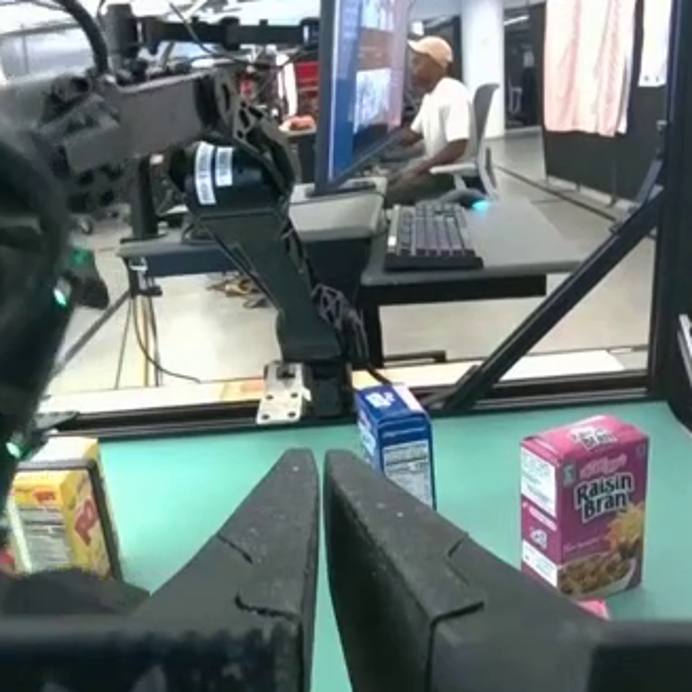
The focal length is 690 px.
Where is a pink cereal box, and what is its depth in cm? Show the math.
Location: (585, 458)
Edges: (522, 507), (644, 507)
Apparent size = 644 - 522 = 122 px
True size ≈ 8.1 cm
Depth = focal length × true size / apparent size = 690 × 8.1 / 122 = 45.8 cm
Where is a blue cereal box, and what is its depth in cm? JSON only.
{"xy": [393, 418], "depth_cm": 52.6}
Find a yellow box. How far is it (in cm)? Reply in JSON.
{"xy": [66, 532], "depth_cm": 51.5}
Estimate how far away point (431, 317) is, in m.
3.326
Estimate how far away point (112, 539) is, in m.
0.586
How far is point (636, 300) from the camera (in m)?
3.303
